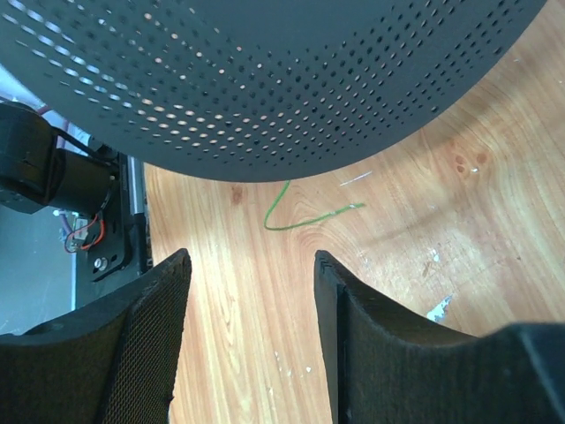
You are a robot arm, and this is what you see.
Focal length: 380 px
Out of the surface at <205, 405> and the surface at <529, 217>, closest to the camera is the surface at <529, 217>.
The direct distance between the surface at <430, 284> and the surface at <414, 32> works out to 13.2 cm.
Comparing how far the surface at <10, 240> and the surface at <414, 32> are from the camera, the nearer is the surface at <414, 32>.
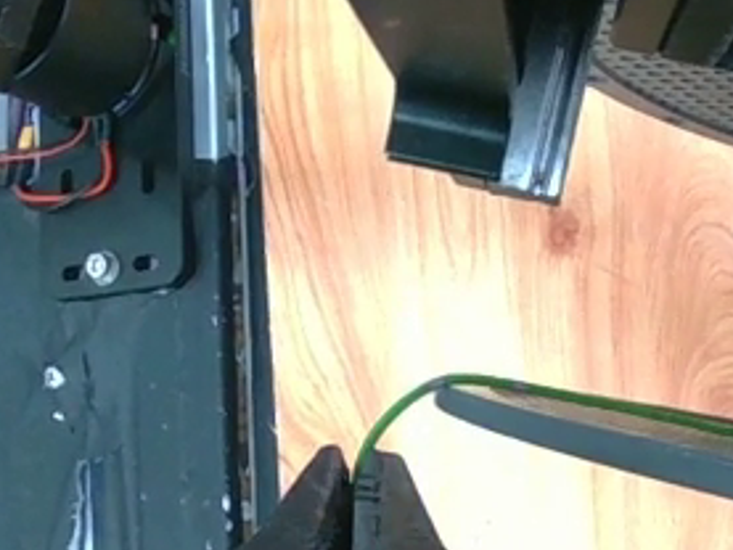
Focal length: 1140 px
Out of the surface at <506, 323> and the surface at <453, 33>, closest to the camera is the surface at <453, 33>.
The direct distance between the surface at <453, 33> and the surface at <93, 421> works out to 40.1 cm.
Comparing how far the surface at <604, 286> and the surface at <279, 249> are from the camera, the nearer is the surface at <604, 286>.
